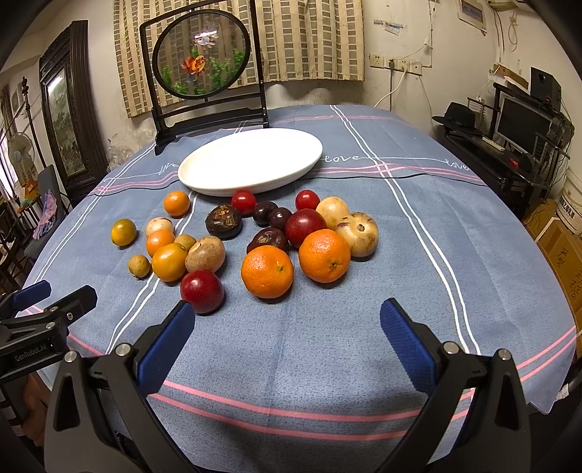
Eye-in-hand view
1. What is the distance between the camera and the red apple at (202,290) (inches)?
6.6
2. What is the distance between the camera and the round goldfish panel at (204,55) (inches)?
17.5
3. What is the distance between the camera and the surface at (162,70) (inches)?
17.5
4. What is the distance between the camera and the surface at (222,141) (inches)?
17.3
